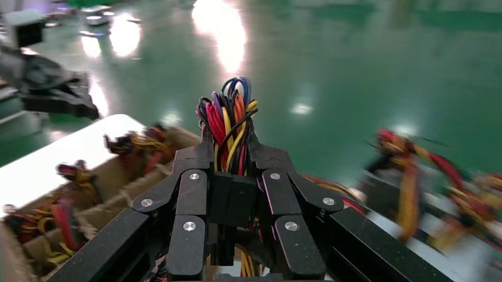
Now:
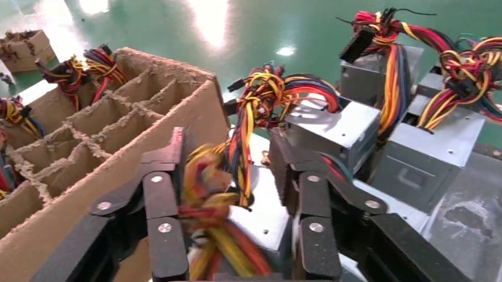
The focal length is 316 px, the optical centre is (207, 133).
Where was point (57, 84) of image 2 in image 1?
[117, 155]
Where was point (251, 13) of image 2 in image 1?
[272, 74]
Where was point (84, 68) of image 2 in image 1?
[142, 143]
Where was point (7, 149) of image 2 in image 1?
[74, 211]
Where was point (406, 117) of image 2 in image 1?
[420, 234]
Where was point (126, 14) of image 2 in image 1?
[153, 60]
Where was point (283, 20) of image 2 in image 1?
[302, 84]
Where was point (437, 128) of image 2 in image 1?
[445, 249]
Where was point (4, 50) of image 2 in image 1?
hidden
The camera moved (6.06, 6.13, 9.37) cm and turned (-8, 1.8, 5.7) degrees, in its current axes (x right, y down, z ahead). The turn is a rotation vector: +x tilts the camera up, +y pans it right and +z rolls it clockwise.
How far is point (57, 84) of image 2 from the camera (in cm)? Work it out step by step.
Match in image 1: (117, 155)
Lens distortion: small
Without the rotation = (117, 155) rotated by (8, -1.8, -5.7) degrees = (107, 120)
Shift in x = 107 - 57 = 50 px
Pixels from centre = 107 - 207 = -100 px
Depth = (focal length × move right - pixels from centre × move ahead) / shift = (316 × 6.06 - (-100) × 9.37) / 50 = (1914.96 - (-937)) / 50 = 2851.96 / 50 = 57.0 cm
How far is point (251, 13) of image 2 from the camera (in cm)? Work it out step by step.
Match in image 1: (272, 74)
Lens distortion: small
Without the rotation = (272, 74) rotated by (8, -1.8, -5.7) degrees = (255, 21)
Shift in y = 21 - 13 = 8 px, too small to triangulate
Depth ≈ 326.6 cm
